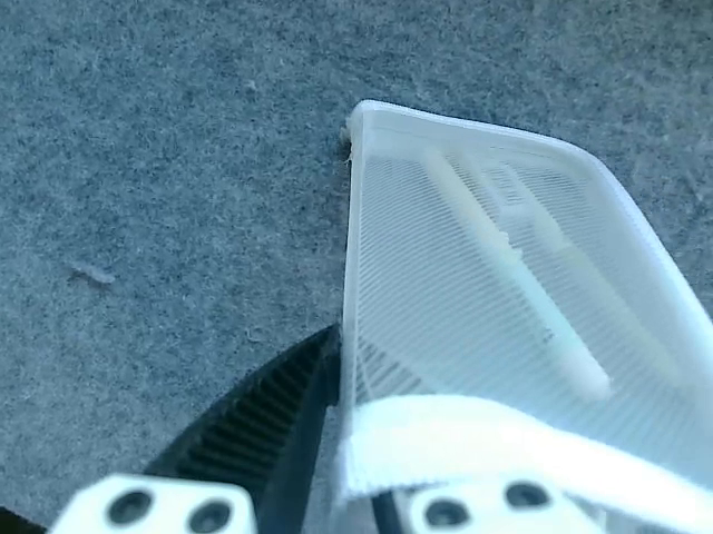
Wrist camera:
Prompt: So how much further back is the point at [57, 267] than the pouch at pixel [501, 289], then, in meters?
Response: 0.052 m.

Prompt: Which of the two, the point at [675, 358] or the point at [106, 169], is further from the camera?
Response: The point at [106, 169].

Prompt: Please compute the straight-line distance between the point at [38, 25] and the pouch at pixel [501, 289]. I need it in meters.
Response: 0.264 m.

